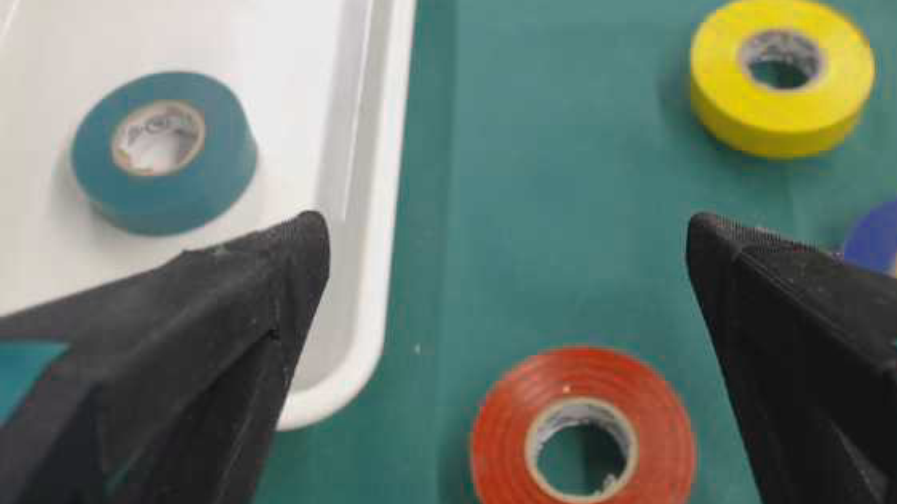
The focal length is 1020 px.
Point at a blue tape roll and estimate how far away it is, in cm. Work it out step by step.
Position in the image: (165, 149)
Opposite edges: (86, 193), (243, 114)
Size in pixels = √((243 - 86)² + (193 - 114)²) = 176 px
True size ≈ 6.8 cm
Depth = focal length × true size / size in pixels = 1020 × 6.8 / 176 = 39.4 cm
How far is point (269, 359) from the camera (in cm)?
14.2
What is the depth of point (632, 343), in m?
0.376
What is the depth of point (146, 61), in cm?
46.5
